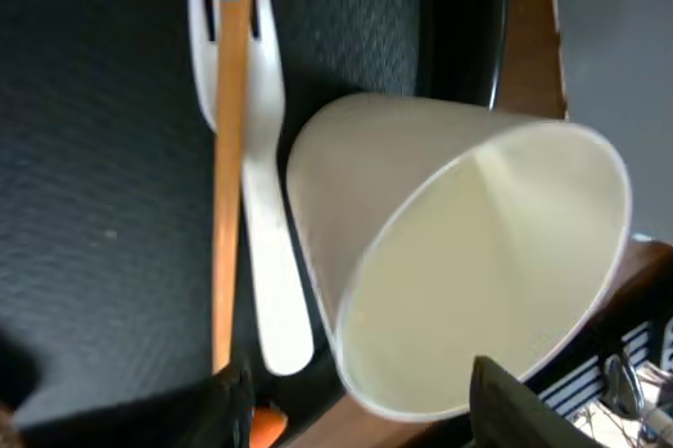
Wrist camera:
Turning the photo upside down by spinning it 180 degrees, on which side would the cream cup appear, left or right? left
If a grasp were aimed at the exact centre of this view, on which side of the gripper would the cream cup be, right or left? right
